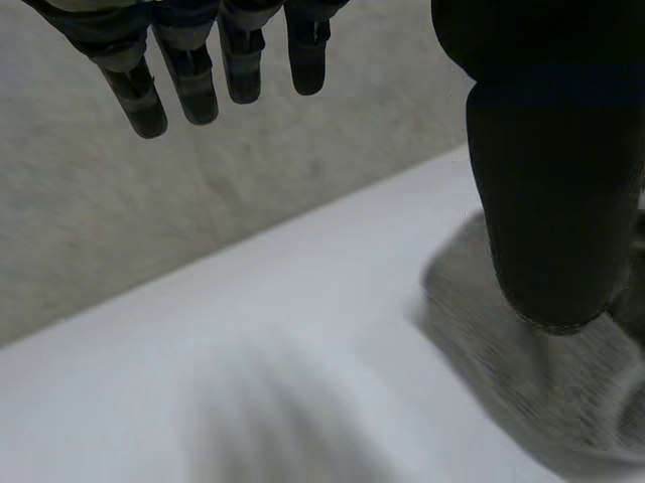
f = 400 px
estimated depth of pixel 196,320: 506 mm
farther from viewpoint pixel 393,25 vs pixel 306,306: pixel 393,25
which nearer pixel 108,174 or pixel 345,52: pixel 108,174
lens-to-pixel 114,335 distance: 522 mm
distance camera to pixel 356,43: 734 mm
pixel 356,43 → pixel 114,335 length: 637 mm
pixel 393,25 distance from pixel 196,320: 655 mm
